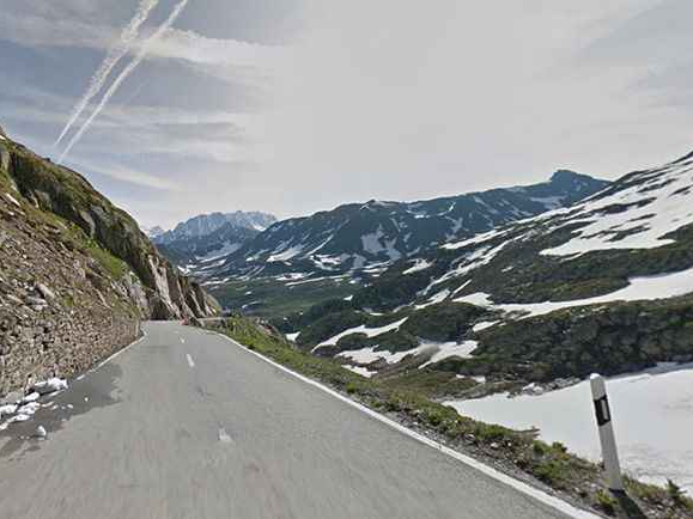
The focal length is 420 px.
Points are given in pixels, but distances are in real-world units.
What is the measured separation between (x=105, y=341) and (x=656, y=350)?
6193cm

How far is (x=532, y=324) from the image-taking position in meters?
68.4

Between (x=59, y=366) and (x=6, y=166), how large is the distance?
135 ft

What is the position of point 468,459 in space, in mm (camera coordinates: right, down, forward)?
(1531, 2648, 5895)

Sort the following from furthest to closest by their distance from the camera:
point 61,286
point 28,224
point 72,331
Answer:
1. point 28,224
2. point 61,286
3. point 72,331

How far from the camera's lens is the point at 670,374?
5087cm

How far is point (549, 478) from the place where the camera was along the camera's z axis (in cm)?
535

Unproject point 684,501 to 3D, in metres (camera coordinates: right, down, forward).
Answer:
(3.39, 2.50, 4.94)

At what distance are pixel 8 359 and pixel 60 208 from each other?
4830cm

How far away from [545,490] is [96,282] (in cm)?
2384

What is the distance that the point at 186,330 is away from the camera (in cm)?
3435

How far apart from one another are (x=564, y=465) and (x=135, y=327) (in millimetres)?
26305

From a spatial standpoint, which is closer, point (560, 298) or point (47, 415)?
point (47, 415)

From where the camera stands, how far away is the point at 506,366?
61.1m

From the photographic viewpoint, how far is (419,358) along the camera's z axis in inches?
2920

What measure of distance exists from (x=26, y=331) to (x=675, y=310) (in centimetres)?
6918

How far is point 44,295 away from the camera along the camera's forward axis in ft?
35.2

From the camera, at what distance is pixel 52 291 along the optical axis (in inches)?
463

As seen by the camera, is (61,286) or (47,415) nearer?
(47,415)

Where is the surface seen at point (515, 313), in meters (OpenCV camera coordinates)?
(28.22, 9.49, 78.96)

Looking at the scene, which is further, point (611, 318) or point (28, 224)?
point (611, 318)

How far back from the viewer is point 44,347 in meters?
9.26

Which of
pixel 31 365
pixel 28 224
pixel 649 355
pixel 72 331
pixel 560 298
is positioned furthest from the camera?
pixel 560 298
